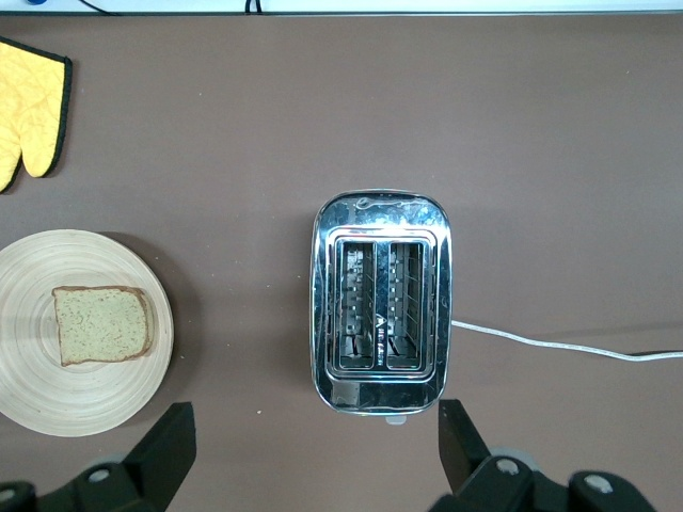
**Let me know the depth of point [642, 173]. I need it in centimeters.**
roughly 62.6 centimeters

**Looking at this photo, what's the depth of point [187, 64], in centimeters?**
roughly 61.7 centimeters

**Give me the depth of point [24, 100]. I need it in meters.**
roughly 0.604 meters

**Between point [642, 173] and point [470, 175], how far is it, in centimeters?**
roughly 26.7 centimeters

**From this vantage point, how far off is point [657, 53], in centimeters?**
roughly 62.0 centimeters

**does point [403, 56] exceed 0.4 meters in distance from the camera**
yes

